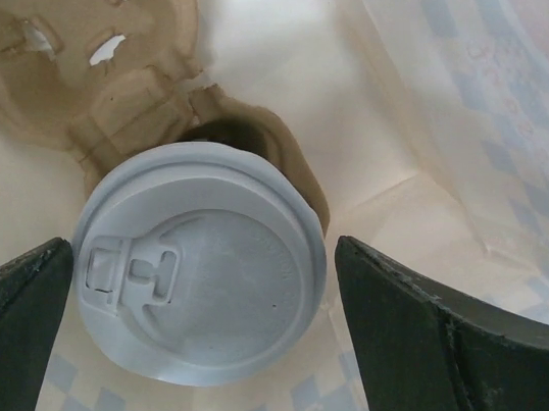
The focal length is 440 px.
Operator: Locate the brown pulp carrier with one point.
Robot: column 39, row 38
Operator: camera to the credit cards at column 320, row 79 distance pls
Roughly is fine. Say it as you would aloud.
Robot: not in the image
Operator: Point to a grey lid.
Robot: column 198, row 261
